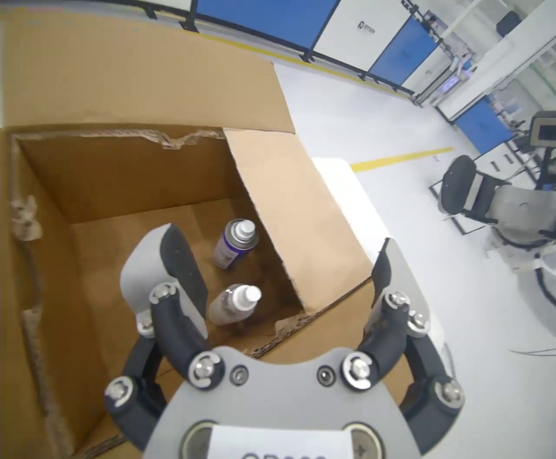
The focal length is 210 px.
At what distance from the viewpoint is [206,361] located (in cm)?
6.2

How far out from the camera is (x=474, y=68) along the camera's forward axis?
375.2 centimetres

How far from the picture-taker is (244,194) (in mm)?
404

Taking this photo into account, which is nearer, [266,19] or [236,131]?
[236,131]

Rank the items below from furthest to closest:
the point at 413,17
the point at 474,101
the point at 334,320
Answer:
the point at 474,101
the point at 413,17
the point at 334,320

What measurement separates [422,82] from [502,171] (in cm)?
304.7

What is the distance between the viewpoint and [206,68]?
24.5cm

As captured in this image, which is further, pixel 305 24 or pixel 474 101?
pixel 474 101

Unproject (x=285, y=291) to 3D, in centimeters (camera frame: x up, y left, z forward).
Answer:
(-10.7, -0.7, 36.0)

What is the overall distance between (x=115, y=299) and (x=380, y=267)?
0.983ft

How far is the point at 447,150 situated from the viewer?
11.551 ft

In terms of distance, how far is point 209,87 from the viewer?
243 millimetres

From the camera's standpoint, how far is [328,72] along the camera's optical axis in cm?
260.8

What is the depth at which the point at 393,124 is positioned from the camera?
2.91 meters

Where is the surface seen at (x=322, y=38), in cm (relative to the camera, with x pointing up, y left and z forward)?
(221.3, -47.2, 227.5)

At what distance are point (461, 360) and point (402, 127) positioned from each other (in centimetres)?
303.9

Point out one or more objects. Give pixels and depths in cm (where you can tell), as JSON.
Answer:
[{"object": "white-capped clear bottle", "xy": [235, 299]}, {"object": "spray can", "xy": [237, 242], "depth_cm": 25.8}, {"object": "open cardboard box", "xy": [109, 173], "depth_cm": 22.0}]

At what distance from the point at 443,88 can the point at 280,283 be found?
5.92 metres
